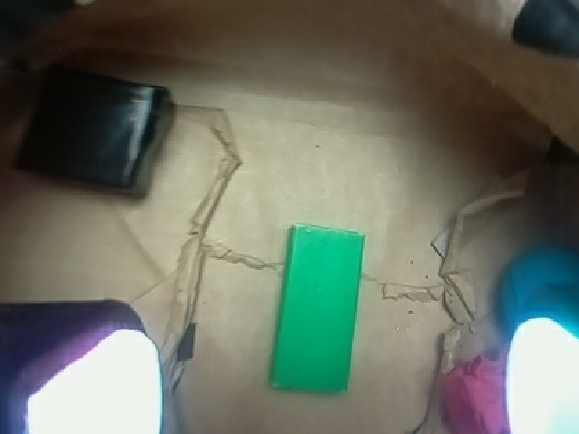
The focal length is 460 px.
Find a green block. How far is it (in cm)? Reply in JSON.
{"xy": [319, 308], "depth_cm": 17.4}
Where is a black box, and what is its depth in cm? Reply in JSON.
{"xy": [96, 131], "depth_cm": 17.7}
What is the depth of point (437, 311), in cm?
18.6
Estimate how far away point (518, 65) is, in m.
0.134
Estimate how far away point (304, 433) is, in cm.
17.2
